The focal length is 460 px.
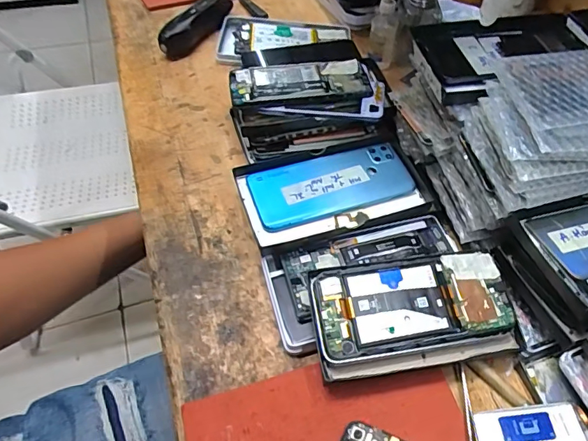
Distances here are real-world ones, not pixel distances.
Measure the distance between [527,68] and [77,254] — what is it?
468mm

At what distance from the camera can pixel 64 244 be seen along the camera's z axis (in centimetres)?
51.3

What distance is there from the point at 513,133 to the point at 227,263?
27.4cm

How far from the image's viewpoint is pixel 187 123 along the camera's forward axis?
554 mm

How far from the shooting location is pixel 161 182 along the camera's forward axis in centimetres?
49.6

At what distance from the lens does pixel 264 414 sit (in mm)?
355

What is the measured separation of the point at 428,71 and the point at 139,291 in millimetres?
945

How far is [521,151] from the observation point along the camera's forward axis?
13.30 inches

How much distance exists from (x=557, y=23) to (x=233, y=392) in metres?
0.464

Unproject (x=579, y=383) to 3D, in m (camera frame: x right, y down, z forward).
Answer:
(0.213, 0.122, 0.321)

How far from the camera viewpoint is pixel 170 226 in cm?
46.6

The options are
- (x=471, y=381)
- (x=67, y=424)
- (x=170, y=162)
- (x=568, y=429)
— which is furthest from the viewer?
(x=170, y=162)

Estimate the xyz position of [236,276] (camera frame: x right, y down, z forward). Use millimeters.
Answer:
(-50, 51, 434)

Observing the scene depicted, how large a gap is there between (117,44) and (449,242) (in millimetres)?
488

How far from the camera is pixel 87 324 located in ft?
3.684

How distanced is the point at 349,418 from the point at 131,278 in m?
0.909

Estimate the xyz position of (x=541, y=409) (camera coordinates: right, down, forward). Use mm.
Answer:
(192, 147, 337)

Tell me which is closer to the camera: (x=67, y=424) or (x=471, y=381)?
(x=471, y=381)

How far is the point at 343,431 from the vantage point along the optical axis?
0.343 m

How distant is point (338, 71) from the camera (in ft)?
1.771

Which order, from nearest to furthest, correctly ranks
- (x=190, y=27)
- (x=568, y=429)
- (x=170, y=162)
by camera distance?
(x=568, y=429) → (x=170, y=162) → (x=190, y=27)

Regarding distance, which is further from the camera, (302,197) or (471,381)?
(302,197)

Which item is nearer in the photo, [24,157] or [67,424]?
[67,424]
